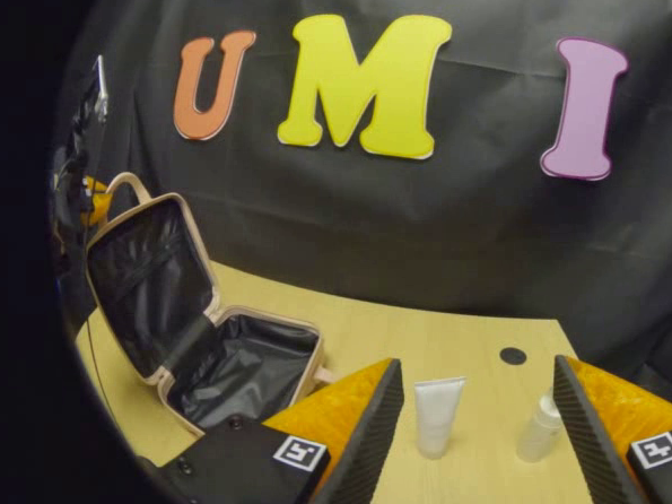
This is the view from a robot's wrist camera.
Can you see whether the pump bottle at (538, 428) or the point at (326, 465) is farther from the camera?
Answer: The farther one is the pump bottle at (538, 428).
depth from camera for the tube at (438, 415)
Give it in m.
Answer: Around 0.347 m.
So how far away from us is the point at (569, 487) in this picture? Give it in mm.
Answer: I'd say 316 mm.
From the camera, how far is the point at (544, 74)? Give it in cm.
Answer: Looks like 52.8 cm.
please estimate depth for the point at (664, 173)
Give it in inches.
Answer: It's 21.8 in away.
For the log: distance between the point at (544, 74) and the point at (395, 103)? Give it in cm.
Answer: That's roughly 29.4 cm.
